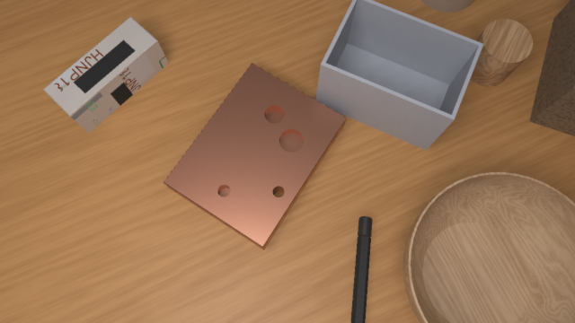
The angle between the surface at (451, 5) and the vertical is 0°.
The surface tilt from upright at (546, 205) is 11°.
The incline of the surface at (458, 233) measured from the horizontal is 0°.
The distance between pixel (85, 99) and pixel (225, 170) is 4.5 inches.
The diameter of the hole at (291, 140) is 0.7 inches.
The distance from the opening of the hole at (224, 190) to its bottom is 0.4 inches.
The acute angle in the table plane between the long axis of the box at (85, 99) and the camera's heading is 43°.
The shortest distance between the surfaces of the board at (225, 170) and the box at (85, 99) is 2.5 inches.
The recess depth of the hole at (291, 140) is 0.3 inches.
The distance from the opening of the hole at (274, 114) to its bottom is 0.4 inches.
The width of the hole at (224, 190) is 0.4 inches.
